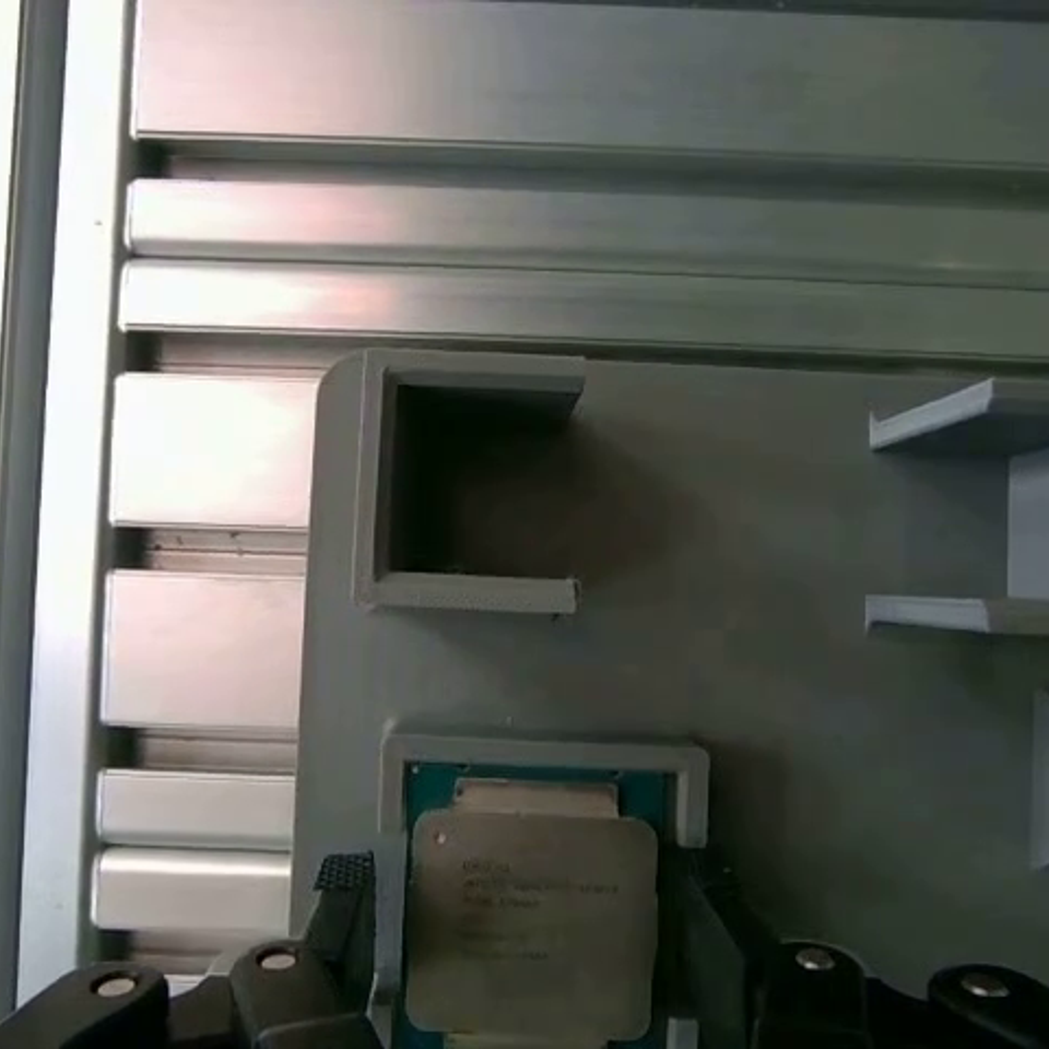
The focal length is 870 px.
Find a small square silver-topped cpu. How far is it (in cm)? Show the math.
Position in the image: (529, 908)
Edge pixels: (408, 919), (657, 932)
Apparent span = sqrt((657 - 408)^2 + (932 - 919)^2) = 249 px
Actual span ≈ 4.2 cm
Depth = focal length * actual span / apparent span = 870 * 4.2 / 249 = 14.7 cm
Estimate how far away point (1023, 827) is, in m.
0.164
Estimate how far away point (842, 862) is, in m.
0.163
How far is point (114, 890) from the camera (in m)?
0.170
